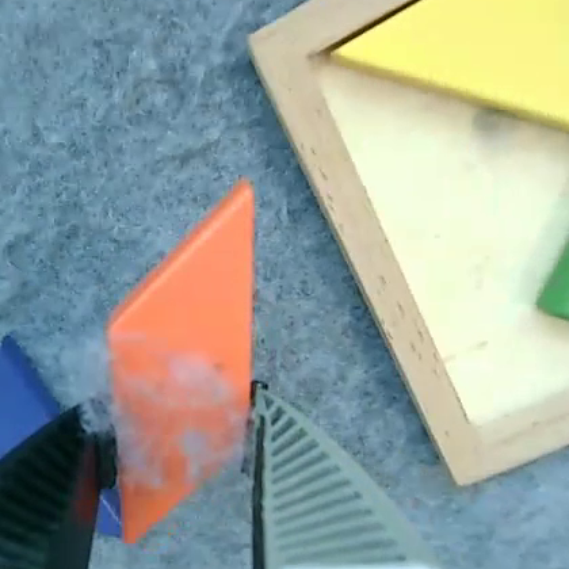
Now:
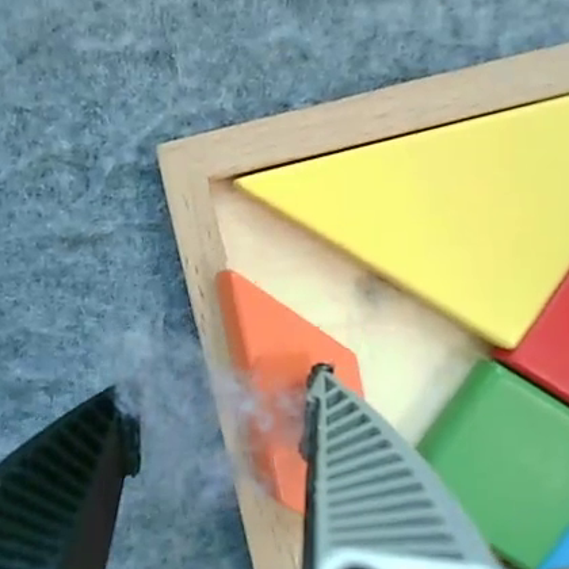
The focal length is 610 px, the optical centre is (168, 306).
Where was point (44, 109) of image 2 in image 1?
[122, 34]
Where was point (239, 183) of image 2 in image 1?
[337, 53]
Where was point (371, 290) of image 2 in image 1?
[490, 124]
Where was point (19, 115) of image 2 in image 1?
[100, 48]
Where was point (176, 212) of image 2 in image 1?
[281, 99]
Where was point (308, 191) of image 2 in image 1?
[411, 42]
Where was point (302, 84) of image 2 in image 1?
out of view
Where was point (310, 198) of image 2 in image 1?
[415, 48]
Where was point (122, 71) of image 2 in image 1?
out of view
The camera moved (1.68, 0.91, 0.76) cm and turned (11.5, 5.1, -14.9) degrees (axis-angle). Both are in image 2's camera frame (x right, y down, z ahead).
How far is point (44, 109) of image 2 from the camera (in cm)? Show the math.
Match in image 1: (122, 34)
Lens distortion: small
With the camera's turn undone = (122, 34) rotated by (-11.5, -5.1, 14.9) degrees = (124, 159)
Disparity in x = 124 - 44 = 80 px
Pixels from centre = 124 - 168 = -44 px
Depth = (focal length * move right - pixels from centre * move ahead) / disparity = (610 * 1.68 - (-44) * 0.76) / 80 = (1024.8 - (-33.44)) / 80 = 1058.24 / 80 = 13.2 cm
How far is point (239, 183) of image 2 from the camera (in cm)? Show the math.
Match in image 1: (337, 53)
Lens distortion: small
With the camera's turn undone = (337, 53) rotated by (-11.5, -5.1, 14.9) degrees = (312, 230)
Disparity in x = 312 - 239 = 73 px
Pixels from centre = 312 - 168 = 144 px
Depth = (focal length * move right - pixels from centre * move ahead) / disparity = (610 * 1.68 - 144 * 0.76) / 73 = (1024.8 - 109.44) / 73 = 915.36 / 73 = 12.5 cm
